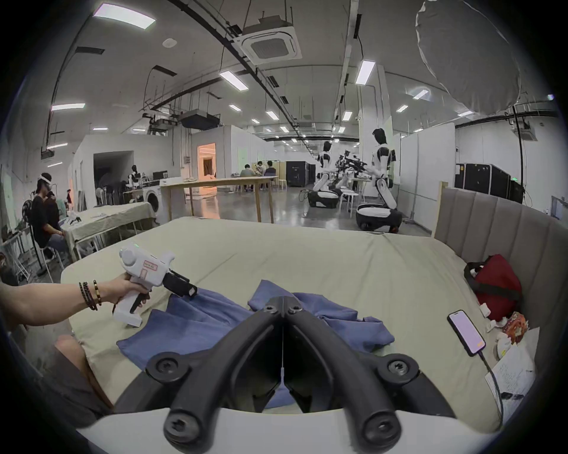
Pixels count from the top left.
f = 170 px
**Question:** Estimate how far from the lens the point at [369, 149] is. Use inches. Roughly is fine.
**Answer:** About 190 in

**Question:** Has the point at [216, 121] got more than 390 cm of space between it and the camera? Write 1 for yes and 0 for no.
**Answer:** 1

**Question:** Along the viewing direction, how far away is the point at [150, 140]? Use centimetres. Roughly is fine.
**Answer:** About 517 cm

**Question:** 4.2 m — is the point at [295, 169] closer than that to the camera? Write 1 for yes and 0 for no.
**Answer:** 0

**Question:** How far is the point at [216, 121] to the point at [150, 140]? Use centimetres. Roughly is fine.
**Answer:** About 312 cm

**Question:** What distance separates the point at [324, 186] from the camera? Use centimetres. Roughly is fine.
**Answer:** About 388 cm

